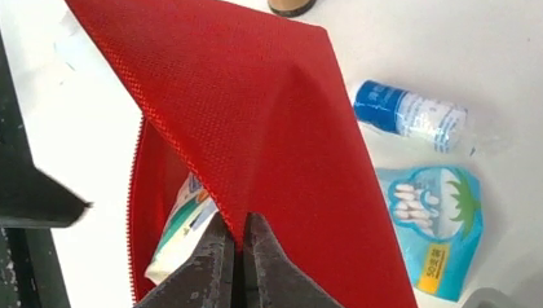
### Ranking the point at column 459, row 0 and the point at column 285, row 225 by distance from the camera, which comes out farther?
the point at column 459, row 0

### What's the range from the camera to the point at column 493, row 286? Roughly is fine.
about 14 in

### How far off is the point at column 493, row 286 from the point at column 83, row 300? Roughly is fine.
about 12 in

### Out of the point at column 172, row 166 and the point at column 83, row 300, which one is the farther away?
the point at column 83, row 300

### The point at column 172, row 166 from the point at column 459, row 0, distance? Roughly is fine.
about 14 in

